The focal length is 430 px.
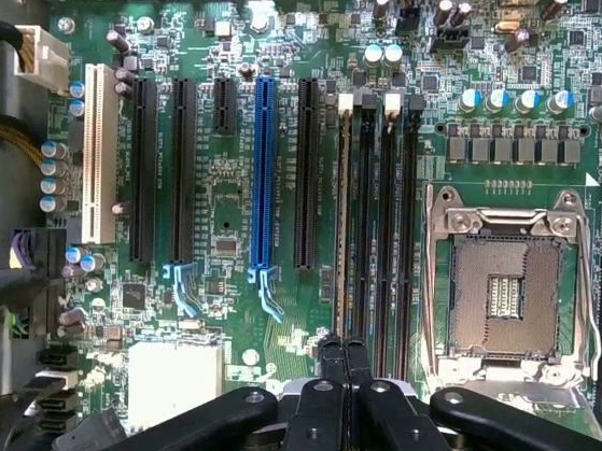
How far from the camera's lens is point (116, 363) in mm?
217

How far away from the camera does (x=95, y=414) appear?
17.2cm

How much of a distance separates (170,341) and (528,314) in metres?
0.175

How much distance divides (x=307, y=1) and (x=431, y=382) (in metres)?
0.193

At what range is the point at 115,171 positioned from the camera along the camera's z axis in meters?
0.213

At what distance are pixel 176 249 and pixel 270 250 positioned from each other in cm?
4.6

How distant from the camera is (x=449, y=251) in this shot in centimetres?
20.0

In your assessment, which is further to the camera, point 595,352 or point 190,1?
point 190,1

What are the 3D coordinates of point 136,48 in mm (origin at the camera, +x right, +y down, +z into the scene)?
(-83, -89, 215)

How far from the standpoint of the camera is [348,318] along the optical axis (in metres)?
0.203

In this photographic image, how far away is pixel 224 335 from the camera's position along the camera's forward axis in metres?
0.211

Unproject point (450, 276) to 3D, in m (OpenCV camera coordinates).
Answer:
(0.071, 0.024, 0.199)

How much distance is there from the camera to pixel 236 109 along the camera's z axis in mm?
211

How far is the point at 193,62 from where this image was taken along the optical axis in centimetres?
21.3

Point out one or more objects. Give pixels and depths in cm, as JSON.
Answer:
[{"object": "empty CPU socket", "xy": [508, 294], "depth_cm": 19.7}, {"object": "ram", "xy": [344, 219], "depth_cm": 20.2}, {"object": "motherboard", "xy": [223, 186], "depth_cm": 21.2}]
